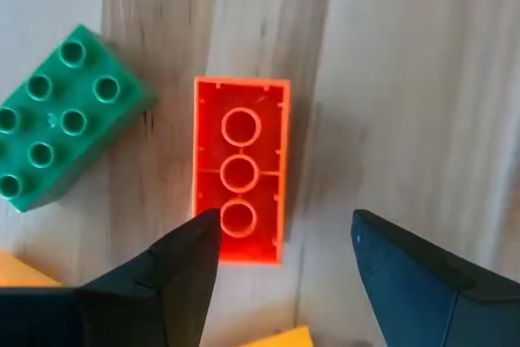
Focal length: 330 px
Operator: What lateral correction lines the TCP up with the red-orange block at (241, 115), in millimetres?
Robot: 17 to the left
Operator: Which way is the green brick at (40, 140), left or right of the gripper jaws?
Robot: left
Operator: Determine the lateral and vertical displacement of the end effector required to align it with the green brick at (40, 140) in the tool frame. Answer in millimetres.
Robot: 85 to the left, 27 up
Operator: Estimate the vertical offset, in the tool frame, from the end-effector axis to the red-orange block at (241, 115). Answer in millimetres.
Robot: 34 up
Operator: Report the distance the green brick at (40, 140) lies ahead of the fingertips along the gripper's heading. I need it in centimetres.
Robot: 1
